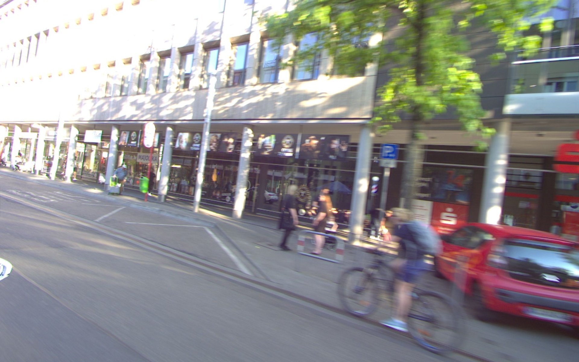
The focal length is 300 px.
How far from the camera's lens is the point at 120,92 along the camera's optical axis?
58.0 feet

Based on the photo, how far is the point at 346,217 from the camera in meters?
13.3

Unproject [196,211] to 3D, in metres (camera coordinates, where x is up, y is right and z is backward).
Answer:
(-0.93, -4.02, -12.65)

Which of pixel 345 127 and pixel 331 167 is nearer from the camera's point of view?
pixel 345 127

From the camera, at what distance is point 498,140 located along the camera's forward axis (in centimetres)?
804

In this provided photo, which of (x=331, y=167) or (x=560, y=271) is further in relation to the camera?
(x=331, y=167)

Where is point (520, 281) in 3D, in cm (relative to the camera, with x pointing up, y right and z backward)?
(-132, 341, -442)

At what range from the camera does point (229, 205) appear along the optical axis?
666 inches

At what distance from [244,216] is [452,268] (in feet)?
31.0

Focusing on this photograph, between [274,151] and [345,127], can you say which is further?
[274,151]

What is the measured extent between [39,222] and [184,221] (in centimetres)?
401

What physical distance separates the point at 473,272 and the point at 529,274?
77cm

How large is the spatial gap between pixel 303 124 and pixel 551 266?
26.6ft

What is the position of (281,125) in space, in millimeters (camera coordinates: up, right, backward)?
(2398, -377, -11566)

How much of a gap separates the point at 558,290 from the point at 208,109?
39.7 feet

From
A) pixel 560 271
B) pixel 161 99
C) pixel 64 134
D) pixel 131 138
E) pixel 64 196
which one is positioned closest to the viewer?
pixel 560 271

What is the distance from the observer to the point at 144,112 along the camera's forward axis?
15717 mm

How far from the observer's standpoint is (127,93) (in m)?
16.6

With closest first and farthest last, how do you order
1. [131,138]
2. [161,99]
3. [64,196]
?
[64,196]
[161,99]
[131,138]

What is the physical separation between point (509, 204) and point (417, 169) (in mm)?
11882

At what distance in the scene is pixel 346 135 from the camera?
404 inches

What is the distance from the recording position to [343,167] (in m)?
16.4

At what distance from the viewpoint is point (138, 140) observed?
647 inches
